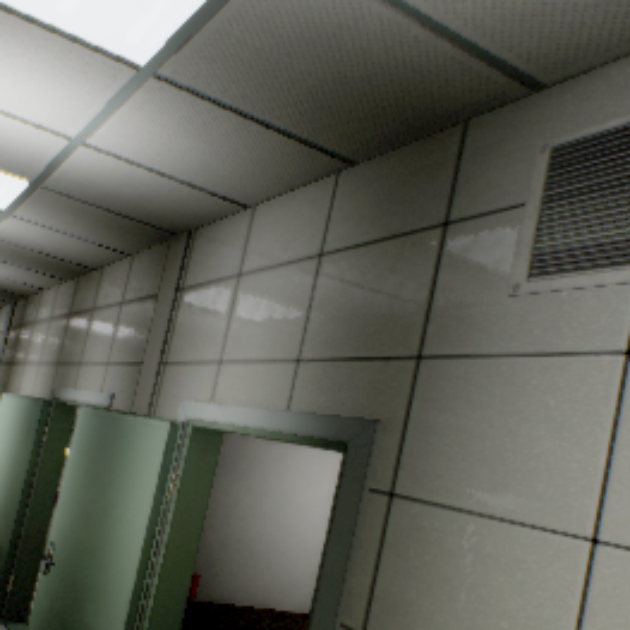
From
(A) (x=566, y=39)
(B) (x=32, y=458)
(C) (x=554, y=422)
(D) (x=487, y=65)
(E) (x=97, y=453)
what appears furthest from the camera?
(B) (x=32, y=458)

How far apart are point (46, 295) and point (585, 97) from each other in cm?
712

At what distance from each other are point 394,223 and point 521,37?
0.91 metres

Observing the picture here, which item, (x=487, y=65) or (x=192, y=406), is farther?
(x=192, y=406)

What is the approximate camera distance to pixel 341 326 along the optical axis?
321 centimetres

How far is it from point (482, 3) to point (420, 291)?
97 cm

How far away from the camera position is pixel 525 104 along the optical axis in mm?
2678

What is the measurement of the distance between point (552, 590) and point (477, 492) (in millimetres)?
388

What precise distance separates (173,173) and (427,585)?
2493 millimetres

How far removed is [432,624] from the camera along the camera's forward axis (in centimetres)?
230

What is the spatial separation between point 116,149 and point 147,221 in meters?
1.17

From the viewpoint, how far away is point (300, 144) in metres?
3.35

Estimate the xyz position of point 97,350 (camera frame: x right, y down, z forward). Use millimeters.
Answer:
(-1817, 316, 6167)

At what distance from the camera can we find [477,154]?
280 centimetres

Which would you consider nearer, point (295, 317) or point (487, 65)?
point (487, 65)

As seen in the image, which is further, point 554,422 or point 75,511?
point 75,511

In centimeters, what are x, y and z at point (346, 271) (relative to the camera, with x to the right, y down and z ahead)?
(11, -16, 330)

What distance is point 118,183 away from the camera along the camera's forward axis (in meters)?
4.30

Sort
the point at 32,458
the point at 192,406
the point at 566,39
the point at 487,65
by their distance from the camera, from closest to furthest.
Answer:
the point at 566,39 → the point at 487,65 → the point at 192,406 → the point at 32,458

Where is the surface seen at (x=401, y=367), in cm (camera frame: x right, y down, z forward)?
(30, 20, 280)

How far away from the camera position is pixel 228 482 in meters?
5.09

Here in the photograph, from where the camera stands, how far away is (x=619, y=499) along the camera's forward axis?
1.94m

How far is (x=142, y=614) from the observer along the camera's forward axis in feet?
13.0
